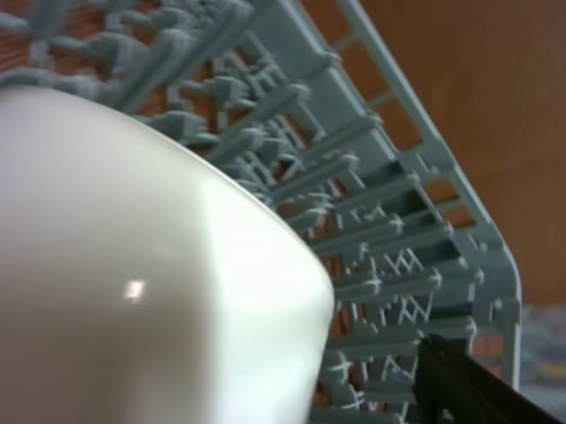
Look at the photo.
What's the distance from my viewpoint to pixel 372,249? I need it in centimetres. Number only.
33.9
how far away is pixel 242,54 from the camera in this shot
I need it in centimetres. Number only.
33.1
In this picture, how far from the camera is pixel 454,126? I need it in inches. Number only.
16.9
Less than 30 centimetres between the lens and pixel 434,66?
Nope
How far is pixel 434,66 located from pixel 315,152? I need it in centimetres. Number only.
18.3
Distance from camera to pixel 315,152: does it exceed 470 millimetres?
Nope
